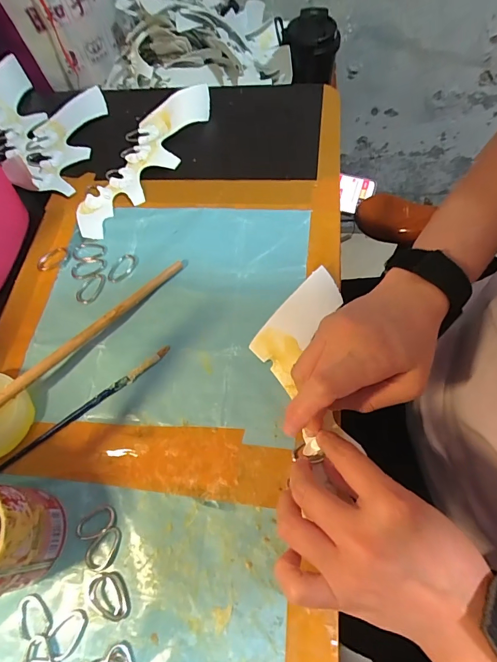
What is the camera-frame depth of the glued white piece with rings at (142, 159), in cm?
42.9
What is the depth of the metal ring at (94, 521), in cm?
27.6
